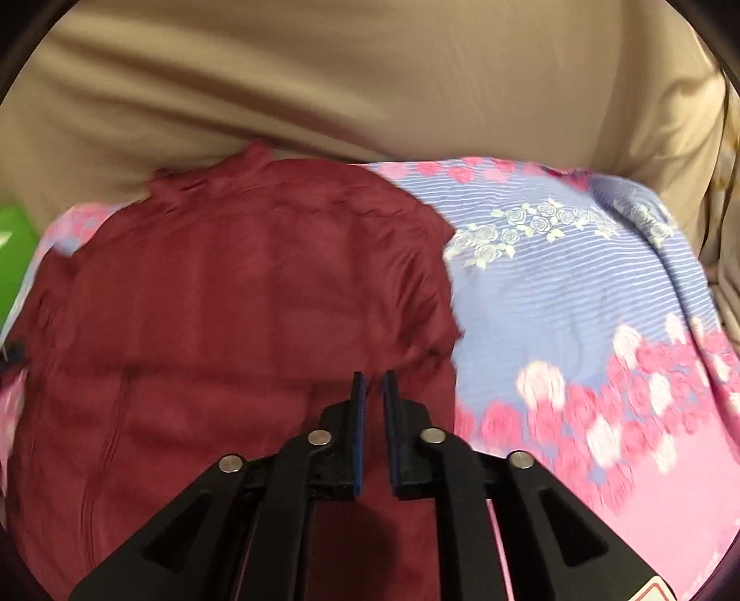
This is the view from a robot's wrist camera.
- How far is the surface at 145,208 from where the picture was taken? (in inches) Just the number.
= 11.3
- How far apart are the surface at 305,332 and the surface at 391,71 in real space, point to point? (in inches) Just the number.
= 13.2
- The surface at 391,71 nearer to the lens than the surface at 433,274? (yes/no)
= no
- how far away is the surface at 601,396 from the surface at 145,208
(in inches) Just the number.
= 21.5
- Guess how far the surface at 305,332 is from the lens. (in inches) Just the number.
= 7.2
